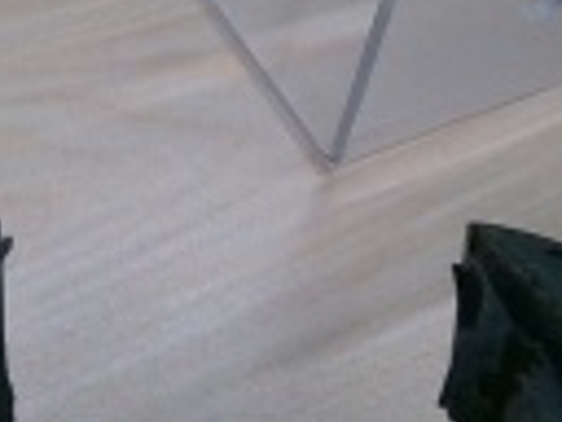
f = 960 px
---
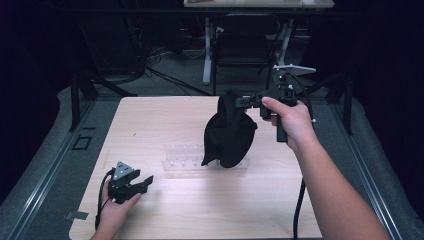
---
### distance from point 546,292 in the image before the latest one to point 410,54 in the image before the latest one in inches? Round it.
Measured in 3D, the distance from point 546,292 in the image before the latest one to point 410,54 in the image before the latest one is 3 inches.

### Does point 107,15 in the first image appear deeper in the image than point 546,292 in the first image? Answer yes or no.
Yes

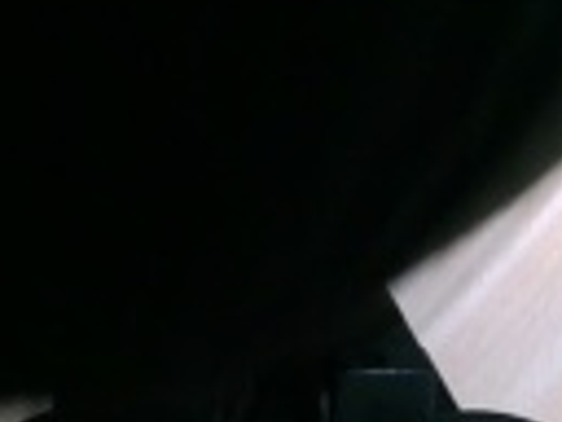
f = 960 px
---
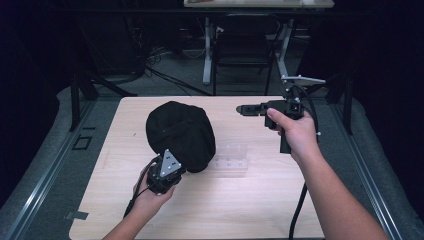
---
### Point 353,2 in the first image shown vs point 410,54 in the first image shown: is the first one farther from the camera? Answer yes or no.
Yes

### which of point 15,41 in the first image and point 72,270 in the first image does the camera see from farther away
Of point 15,41 in the first image and point 72,270 in the first image, the one with the larger depth is point 15,41 in the first image.

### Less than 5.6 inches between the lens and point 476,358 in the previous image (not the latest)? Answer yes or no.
No

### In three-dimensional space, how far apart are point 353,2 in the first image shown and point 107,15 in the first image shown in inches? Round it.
The actual distance between point 353,2 in the first image shown and point 107,15 in the first image shown is close to 2 inches.

